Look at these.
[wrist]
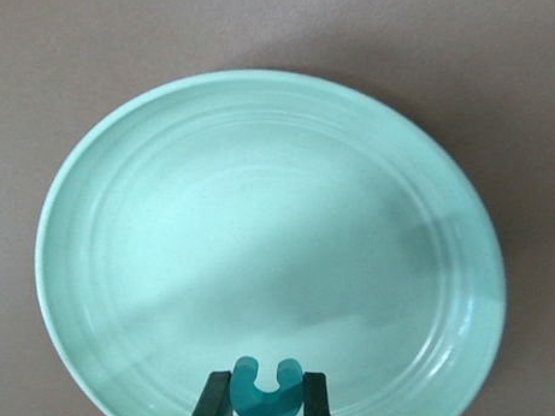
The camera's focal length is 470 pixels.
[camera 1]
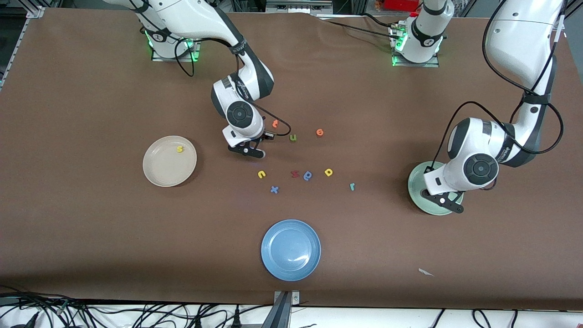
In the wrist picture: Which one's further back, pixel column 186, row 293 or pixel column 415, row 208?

pixel column 186, row 293

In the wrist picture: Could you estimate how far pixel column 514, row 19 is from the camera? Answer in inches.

6.6

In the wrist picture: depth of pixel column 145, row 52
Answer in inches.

7.5

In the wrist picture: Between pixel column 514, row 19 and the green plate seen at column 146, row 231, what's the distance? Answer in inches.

6.7

